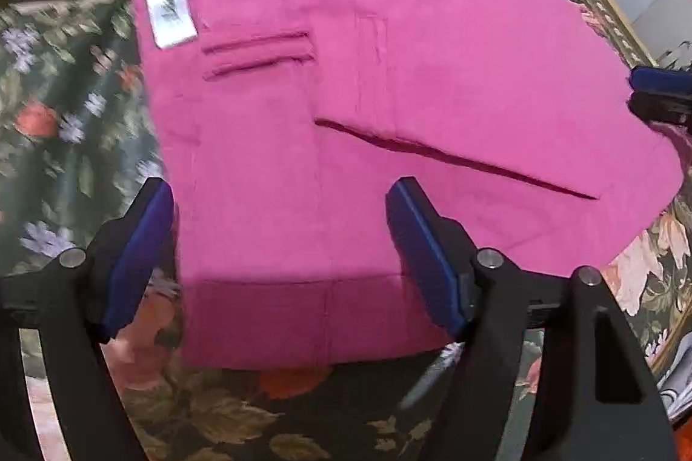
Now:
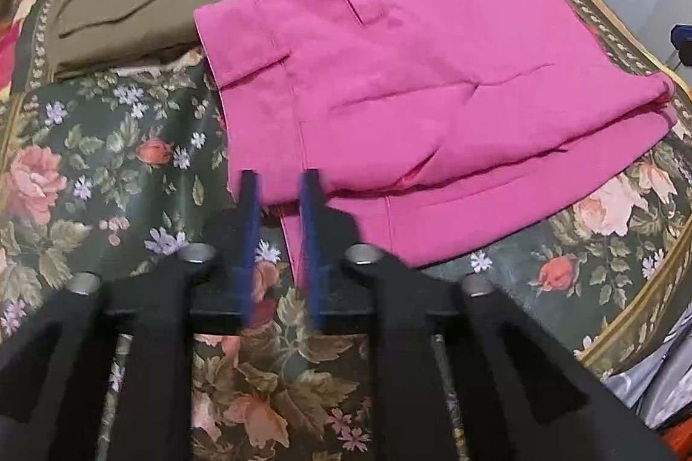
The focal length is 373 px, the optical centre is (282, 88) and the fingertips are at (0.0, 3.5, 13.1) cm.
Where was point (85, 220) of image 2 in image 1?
out of view
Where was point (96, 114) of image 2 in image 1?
out of view
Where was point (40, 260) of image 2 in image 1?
out of view
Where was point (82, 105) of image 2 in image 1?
out of view
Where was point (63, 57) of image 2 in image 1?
out of view
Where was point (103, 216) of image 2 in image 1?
out of view
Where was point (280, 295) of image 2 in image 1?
[172, 344]
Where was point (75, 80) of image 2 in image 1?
out of view
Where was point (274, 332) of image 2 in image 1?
[162, 394]
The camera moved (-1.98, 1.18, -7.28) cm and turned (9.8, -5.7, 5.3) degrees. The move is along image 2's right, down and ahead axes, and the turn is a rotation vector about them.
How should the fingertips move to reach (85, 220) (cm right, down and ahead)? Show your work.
Same point in image 1: out of view, so can't triangulate
Estimated depth ≈ 20.0 cm
Right of the camera ≈ -12.4 cm
Down from the camera ≈ 8.3 cm
Offset = (right, down, depth) − fingertips = (-12.4, 8.3, 20.0) − (0.0, 3.5, 13.1) = (-12.4, 4.8, 6.9) cm
Between the fingers? no
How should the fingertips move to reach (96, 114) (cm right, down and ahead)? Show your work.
Same point in image 1: out of view, so can't triangulate
Estimated depth ≈ 24.8 cm
Right of the camera ≈ -13.6 cm
Down from the camera ≈ 1.9 cm
Offset = (right, down, depth) − fingertips = (-13.6, 1.9, 24.8) − (0.0, 3.5, 13.1) = (-13.6, -1.6, 11.7) cm
Between the fingers? no
